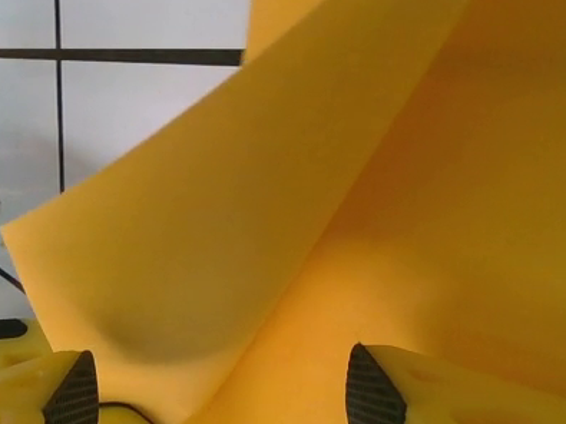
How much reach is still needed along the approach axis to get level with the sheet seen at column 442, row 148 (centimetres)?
2.1
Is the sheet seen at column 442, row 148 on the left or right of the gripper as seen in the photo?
right
